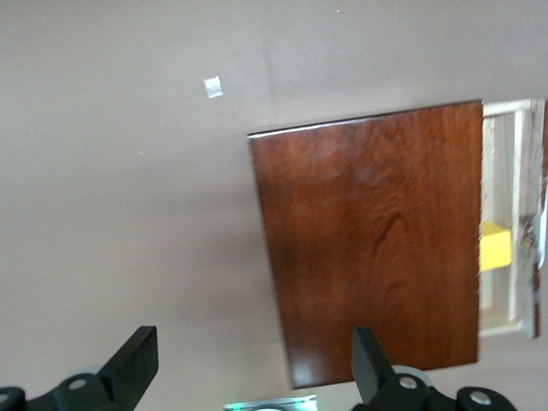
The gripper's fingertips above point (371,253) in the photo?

no

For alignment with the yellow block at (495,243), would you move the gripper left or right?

right

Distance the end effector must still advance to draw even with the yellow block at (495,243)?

10.8 inches

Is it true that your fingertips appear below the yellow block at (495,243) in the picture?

yes

